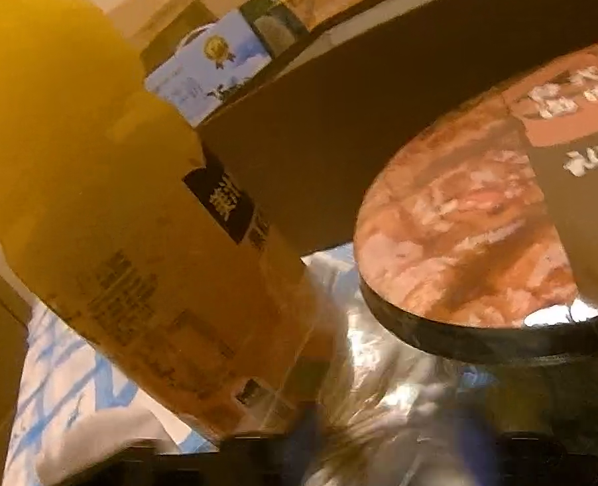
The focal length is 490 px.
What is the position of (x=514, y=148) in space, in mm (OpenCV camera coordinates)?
(57, -27, 123)

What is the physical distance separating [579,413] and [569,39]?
0.167m

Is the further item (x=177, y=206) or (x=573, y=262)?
(x=177, y=206)

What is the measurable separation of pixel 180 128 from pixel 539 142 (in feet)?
0.375

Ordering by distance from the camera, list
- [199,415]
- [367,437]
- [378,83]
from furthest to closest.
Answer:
[378,83] → [199,415] → [367,437]

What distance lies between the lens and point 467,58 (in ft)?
0.699

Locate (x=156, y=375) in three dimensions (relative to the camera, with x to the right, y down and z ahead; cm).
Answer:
(-5.1, 4.5, 16.6)

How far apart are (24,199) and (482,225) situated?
0.433 feet

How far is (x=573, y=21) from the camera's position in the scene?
179 mm

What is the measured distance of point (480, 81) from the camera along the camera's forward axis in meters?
0.218

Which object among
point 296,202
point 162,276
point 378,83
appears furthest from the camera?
point 296,202

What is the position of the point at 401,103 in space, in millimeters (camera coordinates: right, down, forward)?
(50, -72, 244)

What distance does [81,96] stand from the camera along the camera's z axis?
139 millimetres

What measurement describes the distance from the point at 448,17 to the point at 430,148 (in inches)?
3.58

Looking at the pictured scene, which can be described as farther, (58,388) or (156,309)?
(58,388)

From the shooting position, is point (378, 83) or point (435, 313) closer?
point (435, 313)

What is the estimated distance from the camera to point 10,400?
1.572 m

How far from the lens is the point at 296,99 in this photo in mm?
268

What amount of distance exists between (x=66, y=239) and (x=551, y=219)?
0.440 feet

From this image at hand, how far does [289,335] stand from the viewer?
177mm

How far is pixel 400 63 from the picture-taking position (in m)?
0.230

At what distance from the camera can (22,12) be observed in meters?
0.130

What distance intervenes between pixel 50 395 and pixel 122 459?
0.492 m
